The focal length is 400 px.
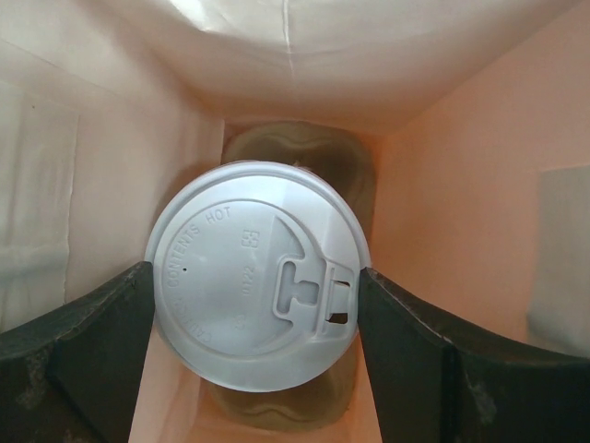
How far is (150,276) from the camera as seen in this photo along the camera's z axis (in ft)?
0.44

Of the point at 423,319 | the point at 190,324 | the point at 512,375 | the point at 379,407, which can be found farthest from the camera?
the point at 190,324

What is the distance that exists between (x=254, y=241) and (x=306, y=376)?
5.2cm

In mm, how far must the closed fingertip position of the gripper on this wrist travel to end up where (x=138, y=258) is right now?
46

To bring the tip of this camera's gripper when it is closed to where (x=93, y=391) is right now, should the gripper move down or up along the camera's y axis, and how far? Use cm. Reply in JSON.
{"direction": "down", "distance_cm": 2.0}

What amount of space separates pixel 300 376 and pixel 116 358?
6.7 centimetres

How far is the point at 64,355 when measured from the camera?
0.246ft

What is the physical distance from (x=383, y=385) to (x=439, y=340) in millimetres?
40

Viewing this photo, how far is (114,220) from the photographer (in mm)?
136

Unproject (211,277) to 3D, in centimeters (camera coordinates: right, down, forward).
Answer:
(-3.0, 2.0, 14.1)

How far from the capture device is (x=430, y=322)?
0.09 metres

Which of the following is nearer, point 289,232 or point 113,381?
point 113,381

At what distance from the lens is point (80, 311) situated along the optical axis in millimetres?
92

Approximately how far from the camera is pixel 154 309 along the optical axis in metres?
0.14

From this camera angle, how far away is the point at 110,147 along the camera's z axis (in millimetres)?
134

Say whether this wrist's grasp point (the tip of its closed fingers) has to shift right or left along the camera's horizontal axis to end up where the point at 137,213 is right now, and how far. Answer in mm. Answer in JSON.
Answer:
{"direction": "left", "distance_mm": 45}

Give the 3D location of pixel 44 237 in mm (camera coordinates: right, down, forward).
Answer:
(-71, 5, 107)

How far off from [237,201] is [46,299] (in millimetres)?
67

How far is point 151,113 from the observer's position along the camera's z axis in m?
0.15

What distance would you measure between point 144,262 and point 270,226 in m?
0.05

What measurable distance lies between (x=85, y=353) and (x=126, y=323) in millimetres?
26

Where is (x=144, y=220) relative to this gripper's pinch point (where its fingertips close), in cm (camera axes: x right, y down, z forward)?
(-4.4, -2.1, 0.4)

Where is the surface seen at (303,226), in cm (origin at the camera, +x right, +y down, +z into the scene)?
(0.3, 0.2, 14.1)

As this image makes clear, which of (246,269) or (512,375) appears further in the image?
(246,269)

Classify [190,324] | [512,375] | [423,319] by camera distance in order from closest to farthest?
1. [512,375]
2. [423,319]
3. [190,324]

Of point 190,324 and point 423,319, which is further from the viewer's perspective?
point 190,324

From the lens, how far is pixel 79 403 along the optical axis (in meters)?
0.08
